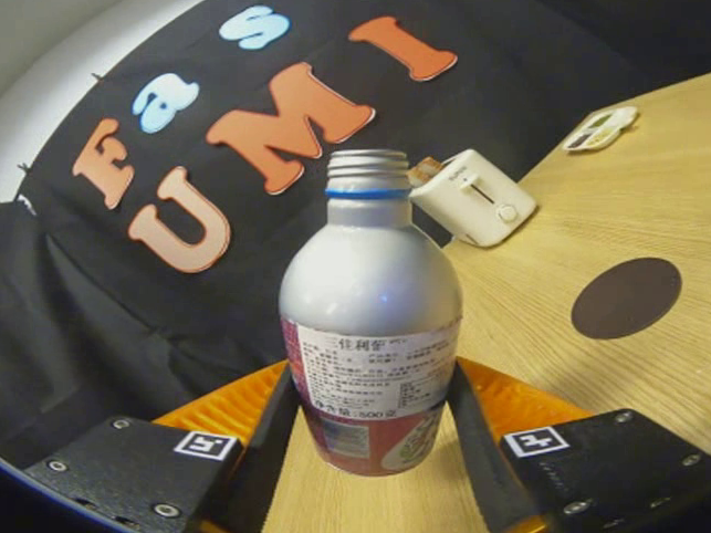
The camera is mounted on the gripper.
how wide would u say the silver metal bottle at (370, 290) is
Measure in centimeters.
About 5.8 cm across.
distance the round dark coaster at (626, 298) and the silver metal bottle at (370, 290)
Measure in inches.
It's about 10.1 in.
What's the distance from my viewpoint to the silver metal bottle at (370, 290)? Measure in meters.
Roughly 0.100 m.
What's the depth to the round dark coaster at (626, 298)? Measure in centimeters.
I'd say 23.4 cm.
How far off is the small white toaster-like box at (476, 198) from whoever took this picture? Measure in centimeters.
It's roughly 55.4 cm from the lens.
